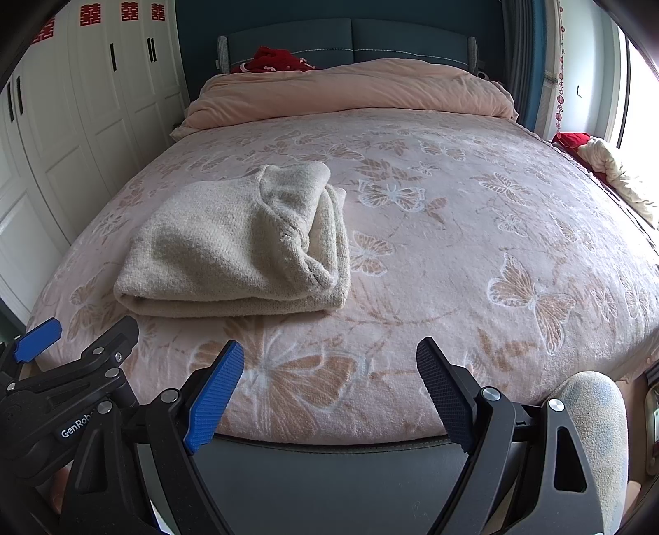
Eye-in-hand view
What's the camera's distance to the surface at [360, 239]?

Around 31.0cm

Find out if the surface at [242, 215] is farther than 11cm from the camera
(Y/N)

Y

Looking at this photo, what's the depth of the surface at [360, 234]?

Around 31.7cm

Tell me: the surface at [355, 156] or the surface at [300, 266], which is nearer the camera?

The surface at [300, 266]

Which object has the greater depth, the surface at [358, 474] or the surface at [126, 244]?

The surface at [126, 244]

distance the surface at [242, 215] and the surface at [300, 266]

Around 11.2cm

